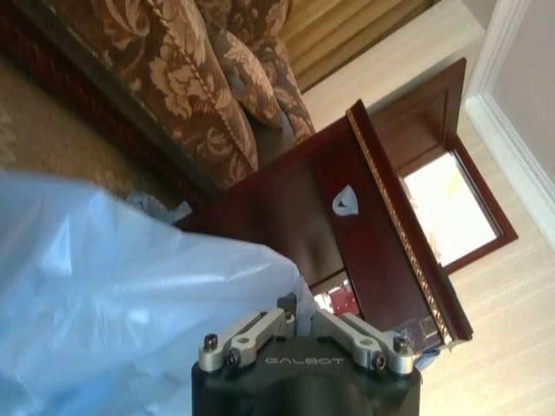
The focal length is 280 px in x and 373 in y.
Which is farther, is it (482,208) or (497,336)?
(482,208)

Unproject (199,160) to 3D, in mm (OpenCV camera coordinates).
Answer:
(-296, -135, 1024)

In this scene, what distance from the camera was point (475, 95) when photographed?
3.190 meters

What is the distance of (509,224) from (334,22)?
2364 mm

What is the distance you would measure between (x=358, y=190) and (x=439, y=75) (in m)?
2.297

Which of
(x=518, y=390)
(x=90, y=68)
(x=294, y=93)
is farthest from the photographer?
(x=518, y=390)

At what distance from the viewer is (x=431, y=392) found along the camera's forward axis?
8.218 ft

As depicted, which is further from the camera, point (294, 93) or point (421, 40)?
point (421, 40)

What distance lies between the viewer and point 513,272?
8.600 feet

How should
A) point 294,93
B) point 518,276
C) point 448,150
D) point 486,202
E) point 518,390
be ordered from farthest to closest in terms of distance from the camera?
point 448,150
point 486,202
point 518,276
point 518,390
point 294,93

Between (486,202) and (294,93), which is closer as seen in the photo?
(294,93)

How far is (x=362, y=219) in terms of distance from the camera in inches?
25.52

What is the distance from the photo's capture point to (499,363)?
95.89 inches

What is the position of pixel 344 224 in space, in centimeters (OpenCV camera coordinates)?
(14.8, 2.4, 66.2)

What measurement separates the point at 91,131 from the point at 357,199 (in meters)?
0.894

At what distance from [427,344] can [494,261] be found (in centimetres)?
280.0

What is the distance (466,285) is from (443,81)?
4.781 ft

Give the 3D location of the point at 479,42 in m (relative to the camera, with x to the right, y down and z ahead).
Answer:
(1.844, -1.172, 2.605)

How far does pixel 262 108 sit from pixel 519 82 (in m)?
2.771

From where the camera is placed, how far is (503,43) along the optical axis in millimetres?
2605

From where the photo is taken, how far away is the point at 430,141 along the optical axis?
10.059 feet

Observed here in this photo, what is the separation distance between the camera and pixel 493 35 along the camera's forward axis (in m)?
2.526

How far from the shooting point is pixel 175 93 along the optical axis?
82.2 cm
